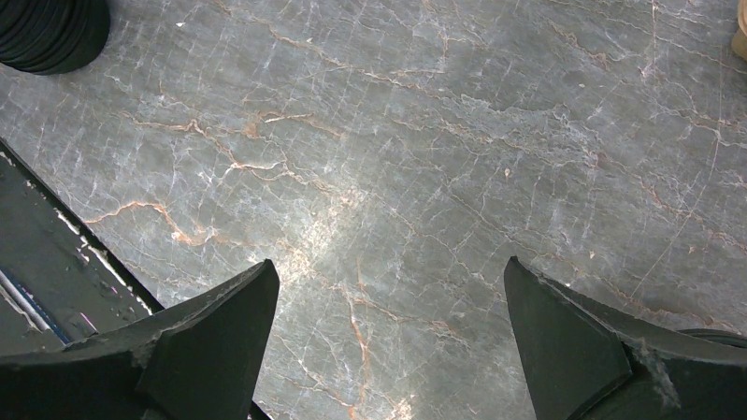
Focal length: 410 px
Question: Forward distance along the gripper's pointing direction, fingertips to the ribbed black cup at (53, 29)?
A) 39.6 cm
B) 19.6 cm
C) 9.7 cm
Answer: B

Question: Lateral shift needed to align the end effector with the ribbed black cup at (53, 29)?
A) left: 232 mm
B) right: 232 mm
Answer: A

